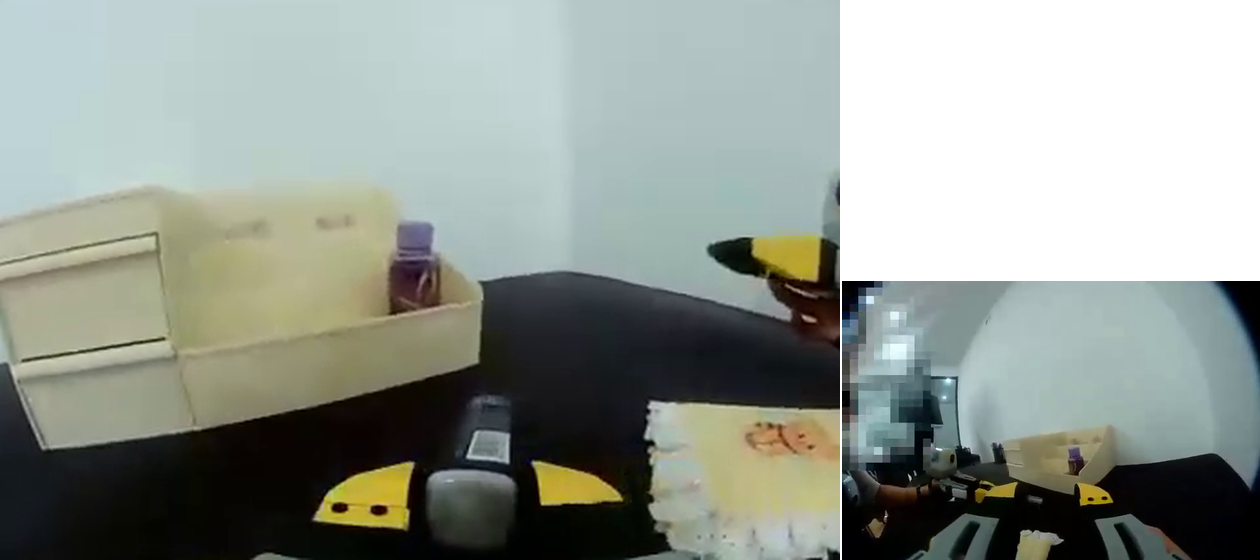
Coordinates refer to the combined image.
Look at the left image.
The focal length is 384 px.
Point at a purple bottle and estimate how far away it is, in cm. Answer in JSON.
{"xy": [413, 269], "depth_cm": 27.9}
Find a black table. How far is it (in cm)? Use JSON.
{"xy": [600, 349], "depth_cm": 32.5}
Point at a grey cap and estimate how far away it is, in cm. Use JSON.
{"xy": [473, 510], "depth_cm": 9.1}
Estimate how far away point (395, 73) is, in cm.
42.5
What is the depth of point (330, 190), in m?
0.407
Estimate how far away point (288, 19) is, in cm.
32.5
